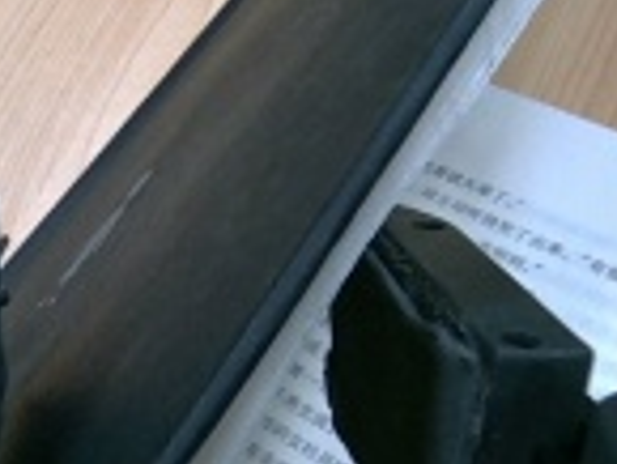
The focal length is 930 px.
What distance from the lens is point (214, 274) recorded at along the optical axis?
0.293 ft

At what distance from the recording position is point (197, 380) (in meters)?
0.075

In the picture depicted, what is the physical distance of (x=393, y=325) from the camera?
0.305 ft

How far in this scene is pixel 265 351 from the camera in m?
0.077

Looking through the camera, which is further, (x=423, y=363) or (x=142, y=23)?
(x=142, y=23)

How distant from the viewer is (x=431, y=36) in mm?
90

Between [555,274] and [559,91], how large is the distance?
56 millimetres

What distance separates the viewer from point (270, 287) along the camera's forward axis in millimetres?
78

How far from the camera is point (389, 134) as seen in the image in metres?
0.084

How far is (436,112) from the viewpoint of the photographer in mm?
88

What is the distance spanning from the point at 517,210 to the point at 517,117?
0.088ft

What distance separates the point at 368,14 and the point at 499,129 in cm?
13.8

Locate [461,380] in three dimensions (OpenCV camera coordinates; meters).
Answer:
(0.012, 0.013, 0.082)

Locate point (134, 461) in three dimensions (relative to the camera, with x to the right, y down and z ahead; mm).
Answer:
(-14, 19, 73)

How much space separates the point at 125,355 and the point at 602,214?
159 millimetres

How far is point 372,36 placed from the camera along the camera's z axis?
0.336 ft

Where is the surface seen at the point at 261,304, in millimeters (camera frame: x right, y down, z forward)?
(-4, 6, 77)

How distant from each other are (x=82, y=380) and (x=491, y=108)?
16.9cm

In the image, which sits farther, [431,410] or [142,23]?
[142,23]

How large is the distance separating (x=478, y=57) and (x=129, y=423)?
47 mm
